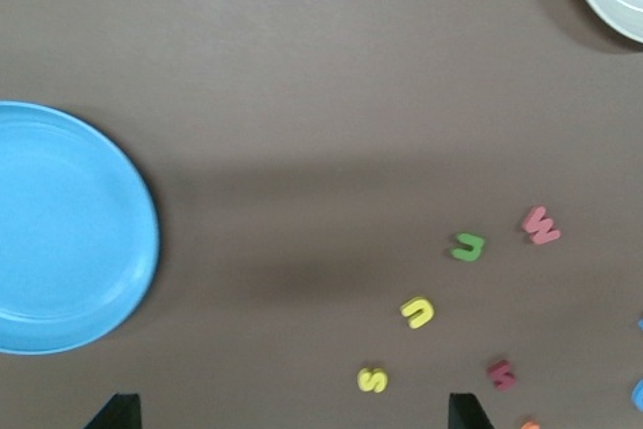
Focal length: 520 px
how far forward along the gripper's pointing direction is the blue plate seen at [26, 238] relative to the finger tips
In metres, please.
Still 0.247 metres.
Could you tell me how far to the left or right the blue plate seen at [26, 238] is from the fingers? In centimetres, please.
22.9 centimetres left or so.
